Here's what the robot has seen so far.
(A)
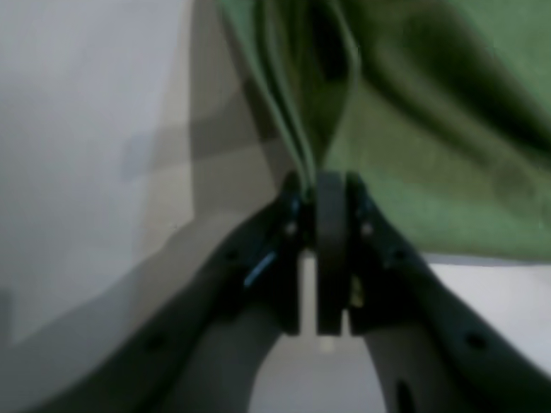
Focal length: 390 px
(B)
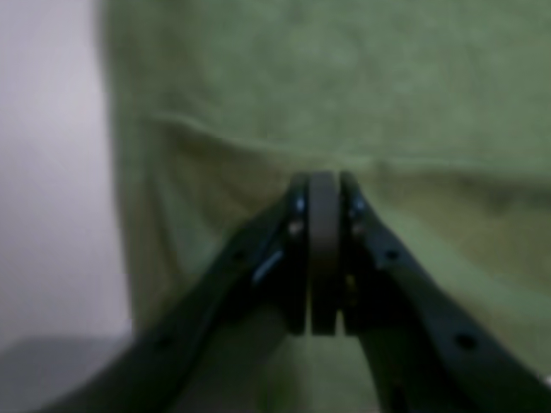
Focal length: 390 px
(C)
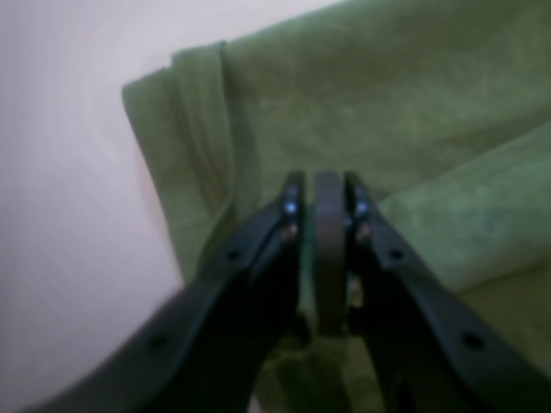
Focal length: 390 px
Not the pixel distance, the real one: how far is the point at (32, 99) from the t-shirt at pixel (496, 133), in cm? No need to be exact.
18
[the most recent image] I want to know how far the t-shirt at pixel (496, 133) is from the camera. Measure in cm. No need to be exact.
13
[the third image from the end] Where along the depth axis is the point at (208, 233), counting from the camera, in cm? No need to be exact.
14
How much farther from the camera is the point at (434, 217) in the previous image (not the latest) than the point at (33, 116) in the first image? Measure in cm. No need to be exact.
2
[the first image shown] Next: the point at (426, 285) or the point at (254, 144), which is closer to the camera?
point at (426, 285)
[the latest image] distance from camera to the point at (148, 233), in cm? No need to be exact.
16
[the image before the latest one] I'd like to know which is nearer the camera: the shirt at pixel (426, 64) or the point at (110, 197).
point at (110, 197)
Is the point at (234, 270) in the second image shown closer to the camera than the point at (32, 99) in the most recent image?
yes
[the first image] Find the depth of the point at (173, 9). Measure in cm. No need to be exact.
13
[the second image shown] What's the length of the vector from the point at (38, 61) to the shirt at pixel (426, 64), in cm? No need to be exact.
14
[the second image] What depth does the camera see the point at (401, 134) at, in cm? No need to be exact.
15
